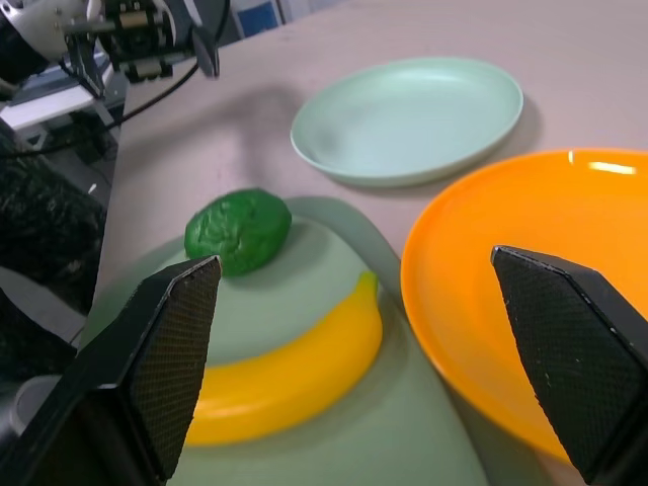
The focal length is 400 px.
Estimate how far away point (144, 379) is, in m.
0.060
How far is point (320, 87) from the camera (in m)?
0.464
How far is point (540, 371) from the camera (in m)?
0.081
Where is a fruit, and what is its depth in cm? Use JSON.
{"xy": [244, 227], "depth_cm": 24.5}
